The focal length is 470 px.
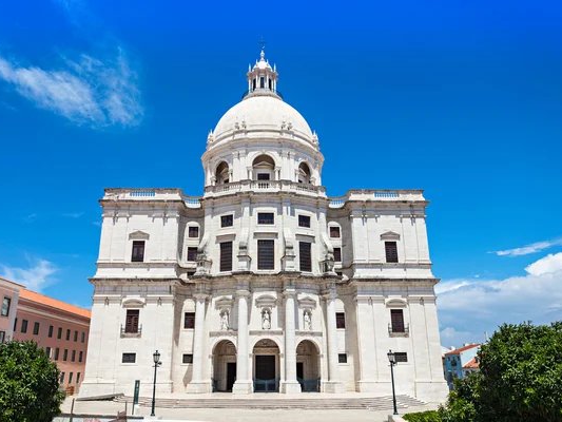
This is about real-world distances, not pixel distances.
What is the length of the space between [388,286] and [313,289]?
6810 mm

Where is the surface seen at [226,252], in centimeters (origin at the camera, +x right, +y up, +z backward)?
(-483, -366, -4111)

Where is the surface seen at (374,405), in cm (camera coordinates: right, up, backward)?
(643, -1334, -3230)

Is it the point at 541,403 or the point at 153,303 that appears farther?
the point at 153,303

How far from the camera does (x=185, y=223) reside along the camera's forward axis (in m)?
44.2

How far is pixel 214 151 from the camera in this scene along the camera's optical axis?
154ft

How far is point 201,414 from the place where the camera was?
2860 cm

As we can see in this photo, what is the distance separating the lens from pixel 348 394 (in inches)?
1431

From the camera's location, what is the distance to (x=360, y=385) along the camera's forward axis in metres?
38.3

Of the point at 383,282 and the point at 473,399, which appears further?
the point at 383,282

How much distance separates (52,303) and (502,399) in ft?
166

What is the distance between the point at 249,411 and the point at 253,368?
823 cm

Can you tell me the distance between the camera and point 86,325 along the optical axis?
2226 inches

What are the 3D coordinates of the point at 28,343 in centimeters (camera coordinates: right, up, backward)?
(-902, -474, -1654)

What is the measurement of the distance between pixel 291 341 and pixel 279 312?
2.55m

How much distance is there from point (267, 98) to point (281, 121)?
463 centimetres

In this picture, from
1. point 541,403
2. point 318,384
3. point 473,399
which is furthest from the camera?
point 318,384

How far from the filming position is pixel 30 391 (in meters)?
14.6

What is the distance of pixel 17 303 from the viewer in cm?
4137

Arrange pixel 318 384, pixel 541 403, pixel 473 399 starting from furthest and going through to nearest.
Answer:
pixel 318 384 > pixel 473 399 > pixel 541 403

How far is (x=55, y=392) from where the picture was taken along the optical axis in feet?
53.0

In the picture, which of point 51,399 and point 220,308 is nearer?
point 51,399

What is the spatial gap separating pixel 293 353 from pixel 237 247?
394 inches
